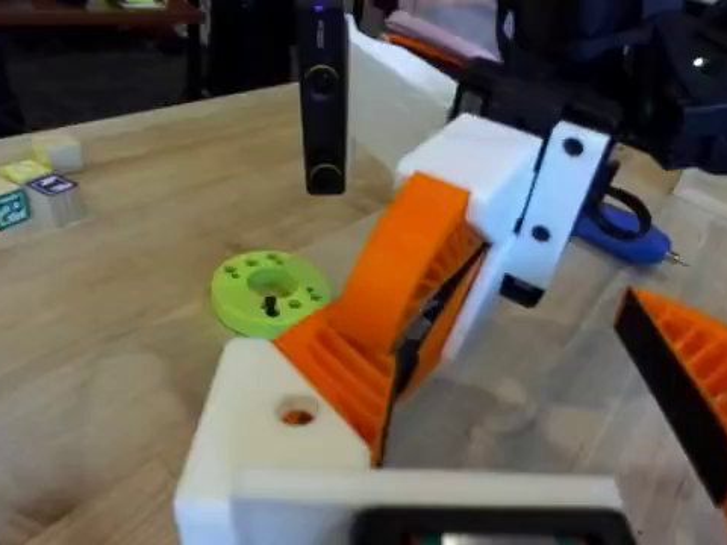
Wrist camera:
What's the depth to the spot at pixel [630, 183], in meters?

0.764

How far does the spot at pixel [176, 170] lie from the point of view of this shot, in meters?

0.568

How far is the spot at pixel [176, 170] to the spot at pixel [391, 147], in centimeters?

33.9

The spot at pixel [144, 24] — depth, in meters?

1.538

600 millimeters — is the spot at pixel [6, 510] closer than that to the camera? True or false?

True.

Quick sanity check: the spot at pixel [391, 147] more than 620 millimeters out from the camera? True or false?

False.

